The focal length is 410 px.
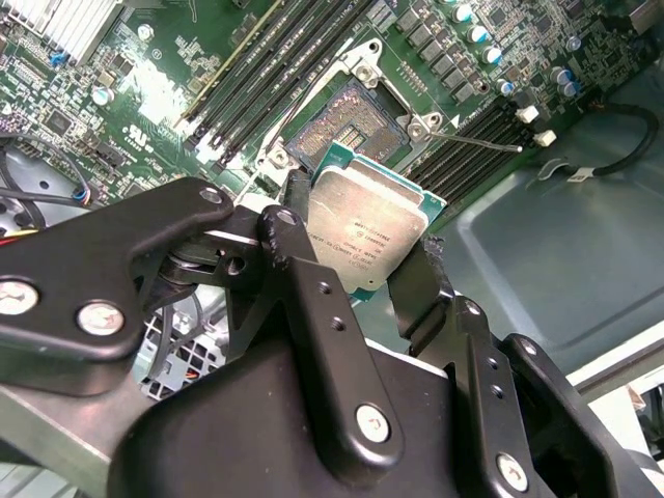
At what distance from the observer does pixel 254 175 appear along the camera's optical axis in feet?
0.86

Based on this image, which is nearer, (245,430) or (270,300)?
(245,430)

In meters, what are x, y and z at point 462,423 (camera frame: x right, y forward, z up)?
(0.026, 0.080, -0.035)

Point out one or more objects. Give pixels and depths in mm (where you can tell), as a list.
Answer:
- cpu (365, 208): 138 mm
- thin wire lever (476, 141)

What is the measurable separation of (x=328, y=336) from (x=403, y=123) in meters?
0.20

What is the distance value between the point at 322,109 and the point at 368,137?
33 mm

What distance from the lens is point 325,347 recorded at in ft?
0.24

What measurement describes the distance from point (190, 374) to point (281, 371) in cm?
27.4

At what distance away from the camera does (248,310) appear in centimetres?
11.1

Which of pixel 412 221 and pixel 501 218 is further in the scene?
pixel 501 218

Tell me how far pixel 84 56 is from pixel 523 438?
263 millimetres

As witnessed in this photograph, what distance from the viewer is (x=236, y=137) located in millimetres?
247

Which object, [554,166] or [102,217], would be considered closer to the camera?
[102,217]

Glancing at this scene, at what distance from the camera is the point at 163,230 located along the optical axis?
0.09 m

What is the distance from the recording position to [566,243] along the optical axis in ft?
0.68

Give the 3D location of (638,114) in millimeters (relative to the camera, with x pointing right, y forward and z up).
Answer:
(163, 215, 70)

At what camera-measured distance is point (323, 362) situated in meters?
0.07

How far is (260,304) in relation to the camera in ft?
0.33
